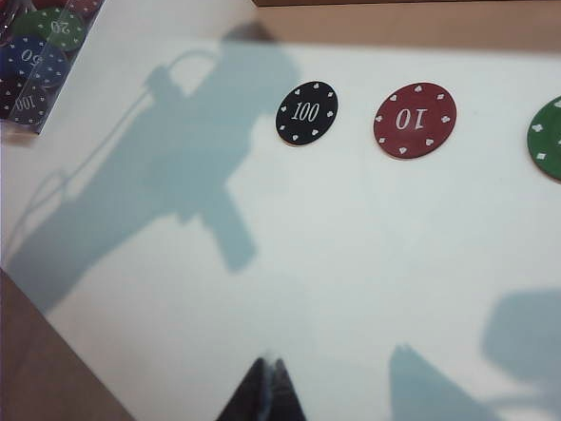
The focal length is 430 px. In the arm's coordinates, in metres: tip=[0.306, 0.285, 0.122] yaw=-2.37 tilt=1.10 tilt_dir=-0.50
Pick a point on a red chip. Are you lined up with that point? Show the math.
Red chip: at (415, 119)
Where the gripper would land if it went straight down: (404, 384)
Error right in the picture: about 0.016 m
Error up in the picture: about 0.113 m
Picture right, in the arm's axes = (cos(yaw), sin(yaw)) = (cos(-2.37), sin(-2.37)) = (-0.717, -0.697)
Picture up, in the arm's axes = (-sin(yaw), cos(yaw)) = (0.697, -0.717)
Move = error right * picture right + error up * picture up = 0.016 * (-0.717, -0.697) + 0.113 * (0.697, -0.717) = (0.067, -0.092) m
Goal = tip + move = (0.306, 0.285) + (0.067, -0.092) = (0.373, 0.193) m
Length of the move = sqrt(0.067^2 + (-0.092)^2) = 0.114 m
Lined up (within 0.02 m)? 0.114 >= 0.02, so no
